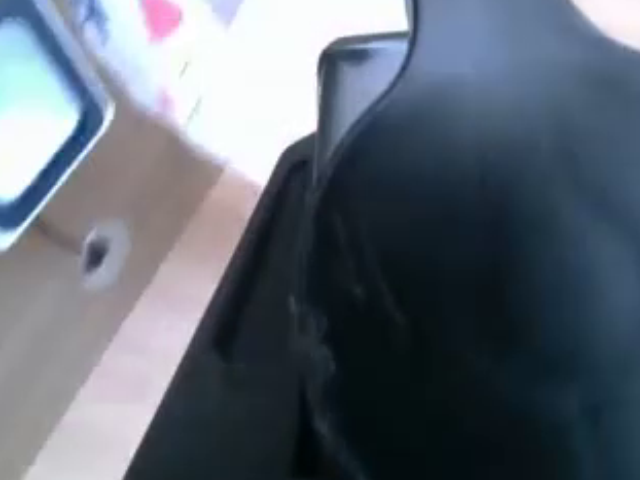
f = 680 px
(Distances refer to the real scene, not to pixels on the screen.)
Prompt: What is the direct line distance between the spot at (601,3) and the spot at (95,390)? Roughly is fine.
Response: about 699mm

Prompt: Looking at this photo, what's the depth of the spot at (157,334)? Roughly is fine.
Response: about 545mm

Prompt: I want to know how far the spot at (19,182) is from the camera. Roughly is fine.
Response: about 311mm

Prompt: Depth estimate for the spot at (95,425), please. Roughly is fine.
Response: about 511mm

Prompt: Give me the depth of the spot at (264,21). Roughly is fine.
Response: about 477mm

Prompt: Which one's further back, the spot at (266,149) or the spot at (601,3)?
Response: the spot at (601,3)

